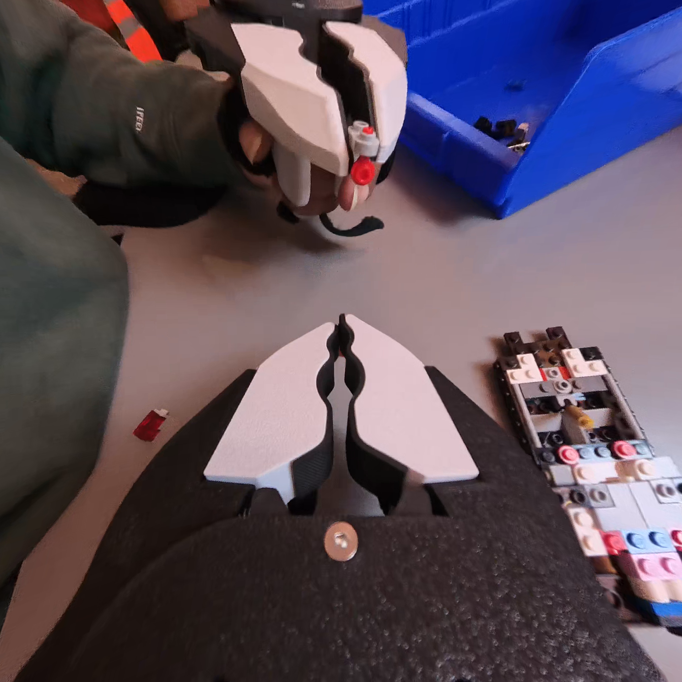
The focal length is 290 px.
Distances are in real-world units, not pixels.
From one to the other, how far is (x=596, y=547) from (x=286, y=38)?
234mm

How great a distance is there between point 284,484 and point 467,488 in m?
0.041

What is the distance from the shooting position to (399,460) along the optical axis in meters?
0.067

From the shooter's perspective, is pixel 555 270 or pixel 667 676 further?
pixel 555 270

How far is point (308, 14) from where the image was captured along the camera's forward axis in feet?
0.429

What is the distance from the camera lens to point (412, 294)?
20.3cm

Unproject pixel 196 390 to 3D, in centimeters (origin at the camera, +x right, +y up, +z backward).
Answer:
(-9.6, -3.3, -19.1)

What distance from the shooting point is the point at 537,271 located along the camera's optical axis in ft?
0.645

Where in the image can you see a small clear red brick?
[149, 426]

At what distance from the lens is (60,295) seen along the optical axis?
0.602 ft

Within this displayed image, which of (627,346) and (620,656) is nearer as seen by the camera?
(620,656)

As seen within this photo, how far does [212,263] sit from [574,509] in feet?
0.912

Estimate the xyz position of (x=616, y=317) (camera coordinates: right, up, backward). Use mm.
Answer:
(167, 15, -174)

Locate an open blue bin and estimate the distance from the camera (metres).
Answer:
(553, 111), 0.146 metres

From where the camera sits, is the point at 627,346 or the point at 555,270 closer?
the point at 627,346

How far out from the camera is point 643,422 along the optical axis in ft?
0.480

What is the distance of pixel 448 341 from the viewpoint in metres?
0.182

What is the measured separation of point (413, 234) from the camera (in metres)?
0.229

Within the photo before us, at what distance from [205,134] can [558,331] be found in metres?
0.298
